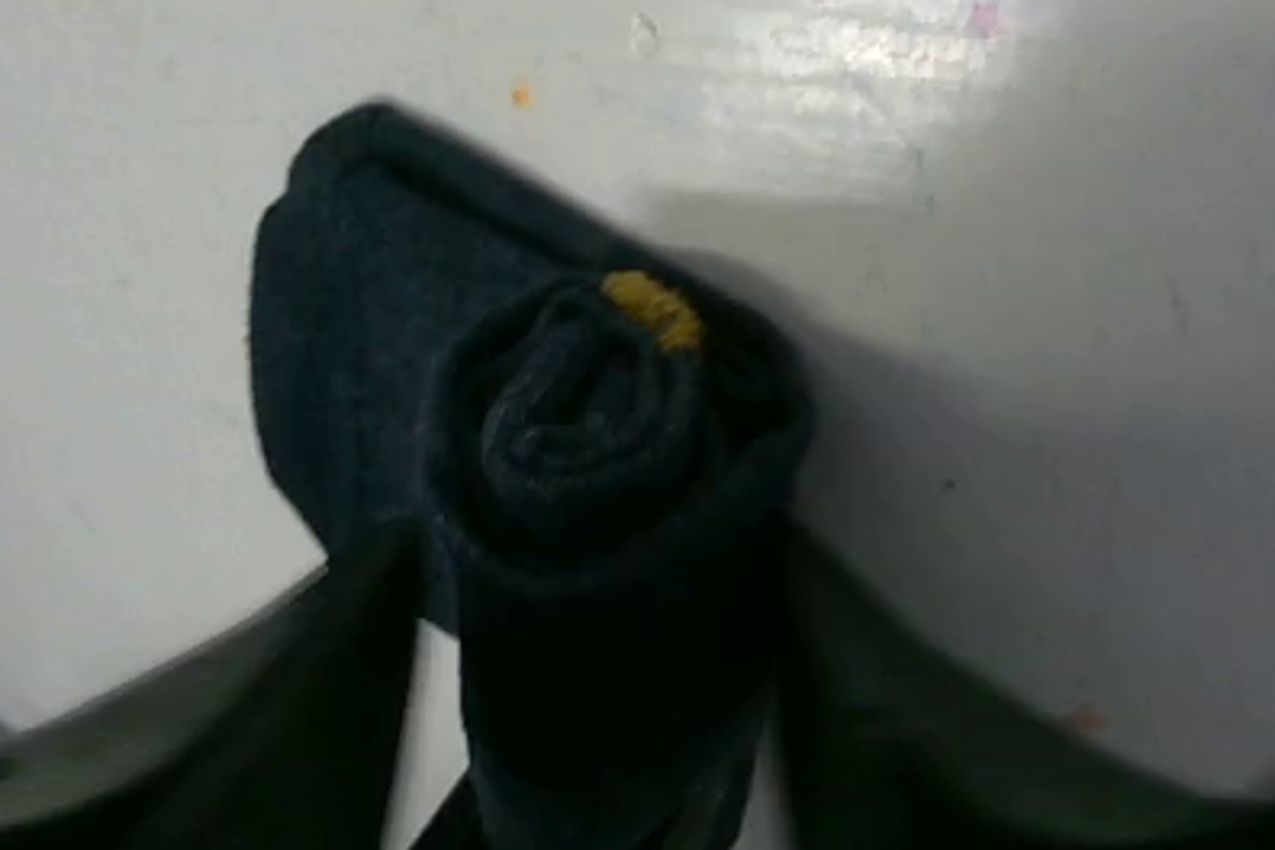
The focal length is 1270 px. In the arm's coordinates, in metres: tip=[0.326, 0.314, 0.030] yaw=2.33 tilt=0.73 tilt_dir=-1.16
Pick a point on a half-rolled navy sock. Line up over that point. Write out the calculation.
Half-rolled navy sock: at (494, 368)
Going straight down, the gripper lands at: (592, 549)
Error right in the image ≈ -0.009 m
Error up in the image ≈ 0.025 m
Image right, in the arm's axes = (cos(yaw), sin(yaw)) = (cos(2.33), sin(2.33)) = (-0.688, 0.725)
Image up, in the arm's axes = (-sin(yaw), cos(yaw)) = (-0.725, -0.688)
Move = error right × image right + error up × image up = -0.009 × (-0.688, 0.725) + 0.025 × (-0.725, -0.688) = (-0.012, -0.024) m
New position = tip + move = (0.326, 0.314) + (-0.012, -0.024) = (0.314, 0.290) m
Length of the move = √((-0.012)² + (-0.024)²) = 0.027 m
Lined up before moving (within 0.02 m)? 0.027 ≥ 0.02, so no
